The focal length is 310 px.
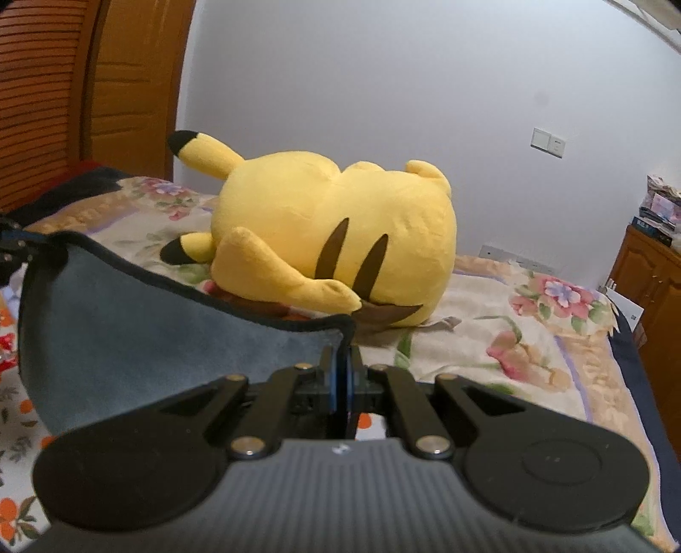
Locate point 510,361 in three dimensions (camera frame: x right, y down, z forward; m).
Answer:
(0.268, 0.132, 0.437)

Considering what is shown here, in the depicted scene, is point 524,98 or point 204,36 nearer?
point 524,98

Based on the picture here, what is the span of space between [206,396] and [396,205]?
0.366 metres

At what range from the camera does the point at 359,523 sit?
37 millimetres

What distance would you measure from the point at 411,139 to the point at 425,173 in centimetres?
100.3

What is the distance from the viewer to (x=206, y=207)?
0.774 meters

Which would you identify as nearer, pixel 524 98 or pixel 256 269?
pixel 256 269

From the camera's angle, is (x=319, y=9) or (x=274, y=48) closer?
(x=319, y=9)

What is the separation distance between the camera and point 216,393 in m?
0.077

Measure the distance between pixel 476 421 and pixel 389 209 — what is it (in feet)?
1.196

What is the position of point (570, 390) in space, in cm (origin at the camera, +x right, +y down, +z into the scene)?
(36.3, 17.8, 38.2)

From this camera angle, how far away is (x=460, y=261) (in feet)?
2.320

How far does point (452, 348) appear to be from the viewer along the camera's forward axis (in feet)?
1.479

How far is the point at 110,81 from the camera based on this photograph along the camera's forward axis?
38.06 inches

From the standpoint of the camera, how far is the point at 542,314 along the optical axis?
1.909 ft

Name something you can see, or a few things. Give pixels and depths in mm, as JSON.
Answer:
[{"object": "wooden door", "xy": [127, 85], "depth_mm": 1079}]

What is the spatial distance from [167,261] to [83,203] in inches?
14.04

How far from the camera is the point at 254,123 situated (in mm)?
1478
